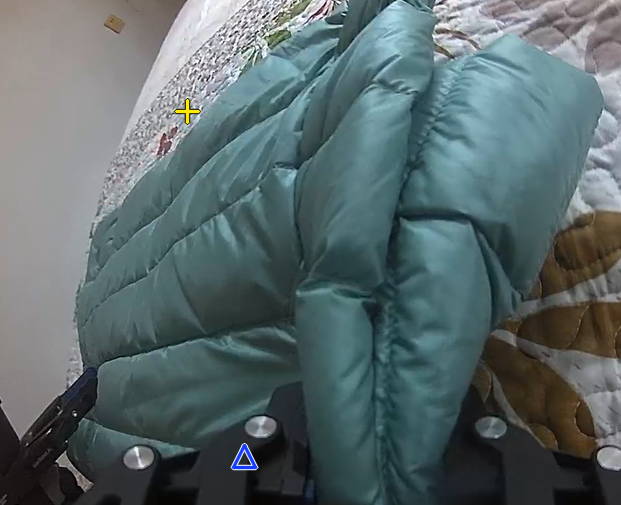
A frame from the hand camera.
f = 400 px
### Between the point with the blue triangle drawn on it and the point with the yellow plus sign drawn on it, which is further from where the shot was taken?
The point with the yellow plus sign drawn on it.

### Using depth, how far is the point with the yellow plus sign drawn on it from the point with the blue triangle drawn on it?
0.538 m.

